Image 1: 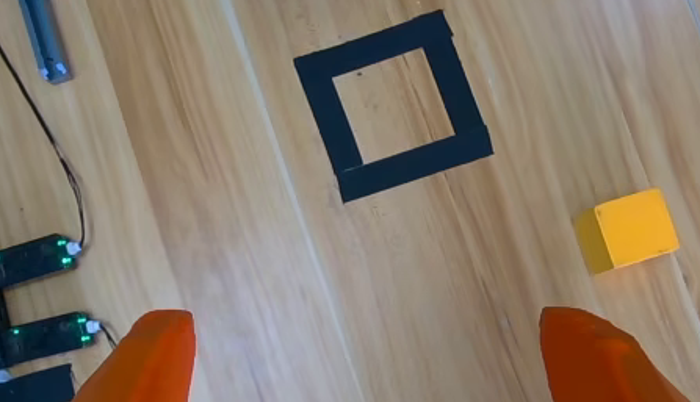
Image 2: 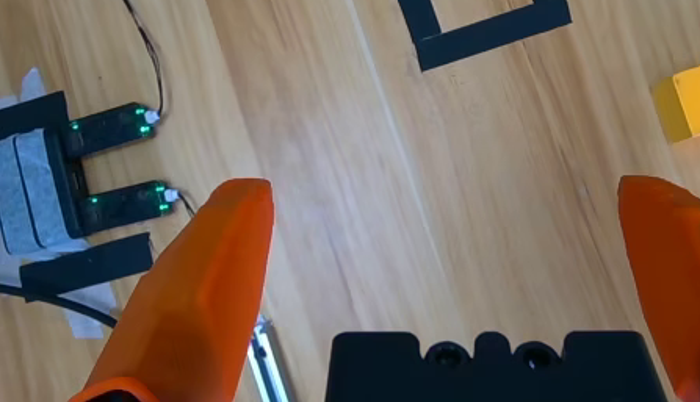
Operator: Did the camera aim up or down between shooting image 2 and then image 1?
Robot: Up
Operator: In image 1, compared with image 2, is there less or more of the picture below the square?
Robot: Less
